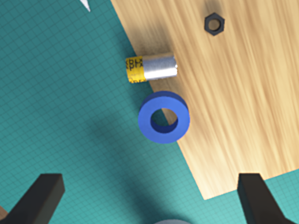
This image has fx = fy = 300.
What's the as-the-crow-flies distance from the battery located at (152, 67) to the nut located at (220, 27) (inches)?
About 3.2 in, straight-line.
What's the as-the-crow-flies distance from the point at (94, 150) to the point at (163, 196) (inches)?
About 4.5 in, straight-line.
What's the as-the-crow-flies distance from the point at (37, 38) to the point at (78, 215) (inches)?
About 9.7 in, straight-line.
What's the as-the-crow-flies distance from the point at (286, 176) to the point at (44, 83) (inches)?
About 12.8 in, straight-line.
Camera-to-battery located at (152, 67) range (inches)?
12.1 in from the camera.
